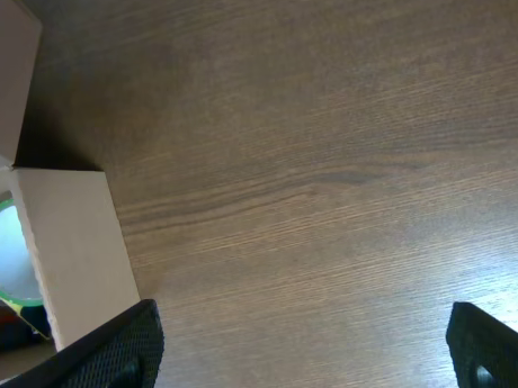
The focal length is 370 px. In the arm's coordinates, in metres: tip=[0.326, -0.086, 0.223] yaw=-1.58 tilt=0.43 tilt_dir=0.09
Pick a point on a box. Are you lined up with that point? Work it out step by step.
Box: at (61, 197)
Going straight down, the gripper lands at: (320, 222)
Gap right in the image: about -0.197 m
Gap up in the image: about 0.024 m
Image right, in the arm's axes = (cos(yaw), sin(yaw)) = (cos(-1.58), sin(-1.58)) = (-0.009, -1.000)
Image up, in the arm's axes = (-sin(yaw), cos(yaw)) = (1.000, -0.009)
Move = gap right * image right + gap up * image up = -0.197 * (-0.009, -1.000) + 0.024 * (1.000, -0.009) = (0.026, 0.197) m
New position = tip + move = (0.326, -0.086) + (0.026, 0.197) = (0.352, 0.111) m
Length of the move = sqrt(0.026^2 + 0.197^2) = 0.199 m
Lined up (within 0.02 m)? 0.199 >= 0.02, so no
